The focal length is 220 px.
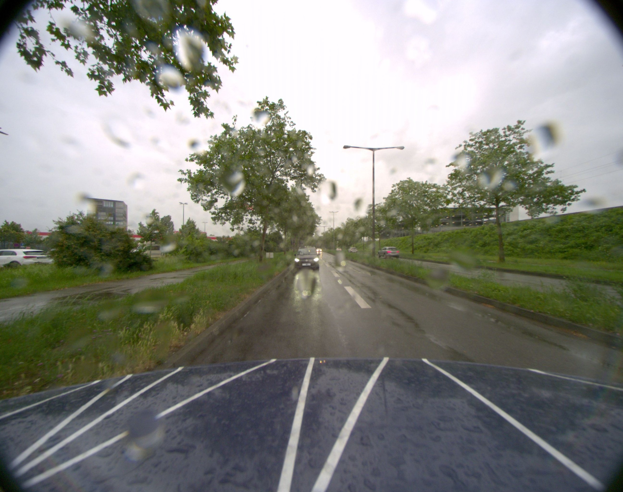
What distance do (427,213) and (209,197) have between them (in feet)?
92.6

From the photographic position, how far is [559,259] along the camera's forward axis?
21.8 meters

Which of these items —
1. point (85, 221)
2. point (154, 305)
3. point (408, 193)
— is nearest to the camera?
point (154, 305)

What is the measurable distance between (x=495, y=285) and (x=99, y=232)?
18.7 meters

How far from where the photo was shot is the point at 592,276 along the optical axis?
10218 millimetres

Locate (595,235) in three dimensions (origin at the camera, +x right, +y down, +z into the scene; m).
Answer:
(27.46, -1.29, 21.21)

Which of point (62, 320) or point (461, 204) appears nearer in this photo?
point (62, 320)

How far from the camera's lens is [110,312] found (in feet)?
17.6

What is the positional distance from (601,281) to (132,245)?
78.4 ft

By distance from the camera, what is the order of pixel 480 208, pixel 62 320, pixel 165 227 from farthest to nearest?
pixel 165 227 → pixel 480 208 → pixel 62 320

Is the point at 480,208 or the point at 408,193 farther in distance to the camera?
the point at 408,193

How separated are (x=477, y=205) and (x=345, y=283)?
56.1 ft

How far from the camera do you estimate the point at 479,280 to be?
7.69 m

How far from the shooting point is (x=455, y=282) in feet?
25.6

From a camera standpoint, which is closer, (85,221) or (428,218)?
(85,221)

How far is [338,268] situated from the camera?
16.3 m

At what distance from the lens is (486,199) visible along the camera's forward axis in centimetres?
1697

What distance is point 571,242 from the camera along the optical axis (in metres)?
22.6

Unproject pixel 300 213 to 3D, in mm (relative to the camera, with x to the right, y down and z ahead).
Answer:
(-1773, -4916, 30907)

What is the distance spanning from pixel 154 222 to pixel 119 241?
14680mm

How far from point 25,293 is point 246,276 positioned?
7371mm

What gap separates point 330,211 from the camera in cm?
5317

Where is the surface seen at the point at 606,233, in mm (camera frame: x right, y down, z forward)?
(28531, -1428, 21245)
